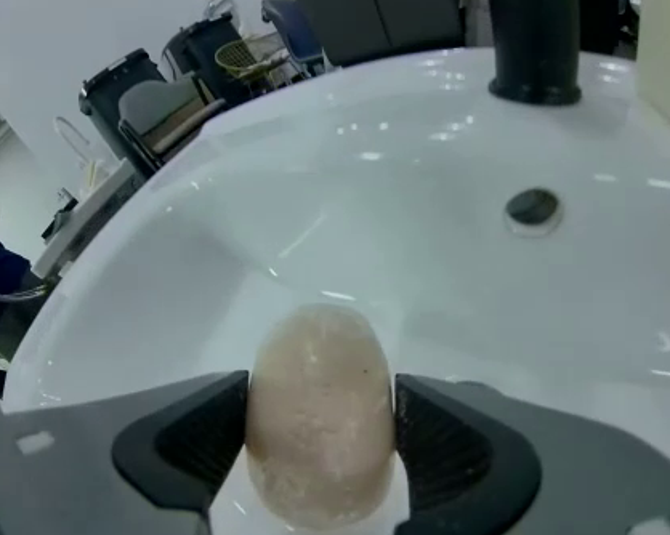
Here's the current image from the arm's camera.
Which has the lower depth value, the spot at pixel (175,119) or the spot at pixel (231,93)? spot at pixel (175,119)
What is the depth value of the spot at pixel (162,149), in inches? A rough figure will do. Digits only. 34
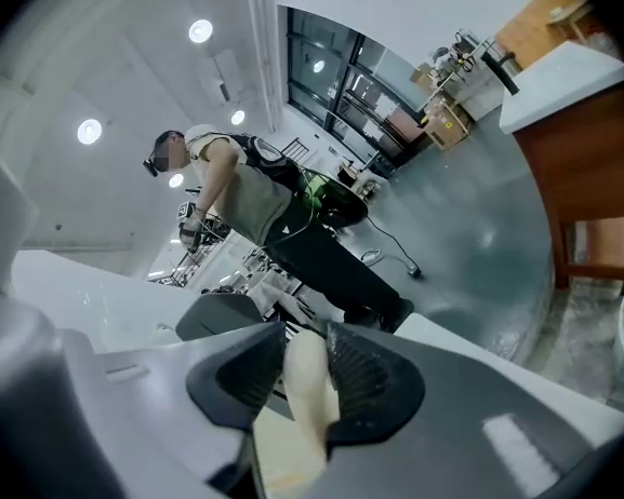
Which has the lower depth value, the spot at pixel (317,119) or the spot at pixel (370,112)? spot at pixel (370,112)
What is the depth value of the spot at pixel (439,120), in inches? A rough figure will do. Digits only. 59
